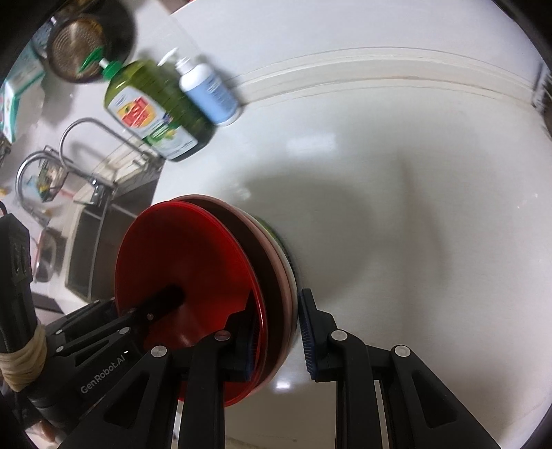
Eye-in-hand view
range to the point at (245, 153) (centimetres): 31.6
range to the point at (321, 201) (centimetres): 24.5
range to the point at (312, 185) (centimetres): 25.6
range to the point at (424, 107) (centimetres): 22.6
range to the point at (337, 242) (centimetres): 22.4
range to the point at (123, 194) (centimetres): 49.9
